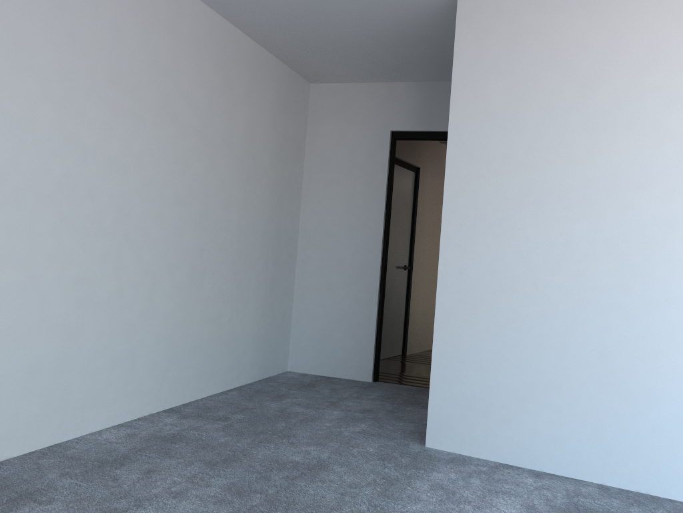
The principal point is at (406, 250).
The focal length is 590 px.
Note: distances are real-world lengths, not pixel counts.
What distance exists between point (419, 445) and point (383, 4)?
2.54 metres

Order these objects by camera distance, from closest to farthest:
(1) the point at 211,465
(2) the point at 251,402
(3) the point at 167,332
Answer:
(1) the point at 211,465
(3) the point at 167,332
(2) the point at 251,402

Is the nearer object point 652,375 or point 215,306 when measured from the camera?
point 652,375

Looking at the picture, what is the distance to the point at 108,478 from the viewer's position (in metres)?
2.42

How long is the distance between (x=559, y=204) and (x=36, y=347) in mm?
2552

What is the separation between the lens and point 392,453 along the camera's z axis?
9.89 ft

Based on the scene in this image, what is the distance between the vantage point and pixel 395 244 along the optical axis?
621 cm

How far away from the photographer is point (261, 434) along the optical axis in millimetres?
3177

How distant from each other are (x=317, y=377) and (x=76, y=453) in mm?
2314

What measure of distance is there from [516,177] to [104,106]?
6.94 ft

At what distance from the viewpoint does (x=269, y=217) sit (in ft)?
15.0

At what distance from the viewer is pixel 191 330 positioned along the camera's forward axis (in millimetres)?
3731

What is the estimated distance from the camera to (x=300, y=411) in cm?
372

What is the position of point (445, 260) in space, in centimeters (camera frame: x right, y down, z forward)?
(22, 5, 319)

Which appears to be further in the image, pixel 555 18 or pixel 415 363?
pixel 415 363

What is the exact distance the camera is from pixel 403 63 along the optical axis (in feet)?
14.6

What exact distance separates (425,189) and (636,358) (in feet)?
13.9

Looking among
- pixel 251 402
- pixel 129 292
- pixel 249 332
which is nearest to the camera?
pixel 129 292

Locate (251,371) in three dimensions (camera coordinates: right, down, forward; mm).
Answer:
(-1177, 921, 4472)

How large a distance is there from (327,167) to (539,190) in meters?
2.49

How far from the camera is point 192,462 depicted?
105 inches

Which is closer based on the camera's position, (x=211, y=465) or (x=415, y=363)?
(x=211, y=465)

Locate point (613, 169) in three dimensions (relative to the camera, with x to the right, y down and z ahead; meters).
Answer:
(1.01, -0.39, 2.85)
